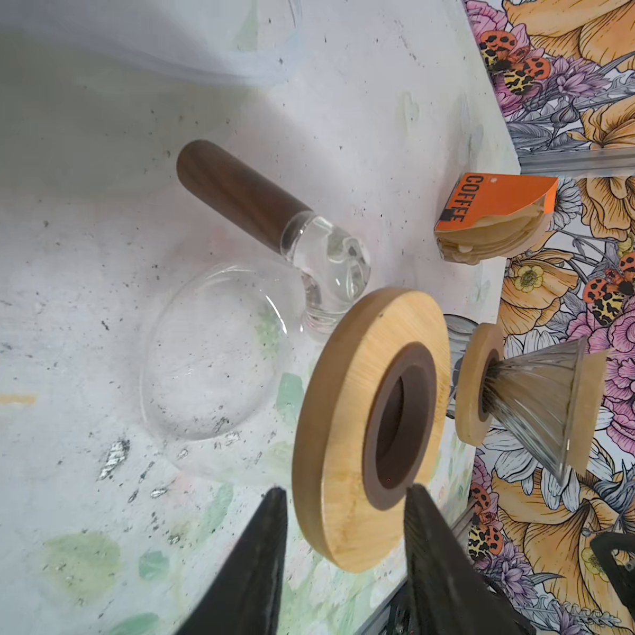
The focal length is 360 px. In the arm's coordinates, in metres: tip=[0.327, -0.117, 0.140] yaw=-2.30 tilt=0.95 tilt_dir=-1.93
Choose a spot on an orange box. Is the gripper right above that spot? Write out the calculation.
Orange box: at (496, 215)
Going straight down, the gripper lands at: (124, 389)
Gap right in the picture: about 0.384 m
Gap up in the picture: about 0.094 m
Picture right, in the arm's axes = (cos(yaw), sin(yaw)) = (cos(-2.30), sin(-2.30)) = (-0.666, -0.746)
Picture up, in the arm's axes = (-sin(yaw), cos(yaw)) = (0.746, -0.666)
Move = gap right * picture right + gap up * picture up = 0.384 * (-0.666, -0.746) + 0.094 * (0.746, -0.666) = (-0.186, -0.349) m
New position = tip + move = (0.327, -0.117) + (-0.186, -0.349) = (0.141, -0.466) m
Distance to move = sqrt((-0.186)^2 + (-0.349)^2) = 0.395 m
Lined up (within 0.02 m)? 0.395 >= 0.02, so no
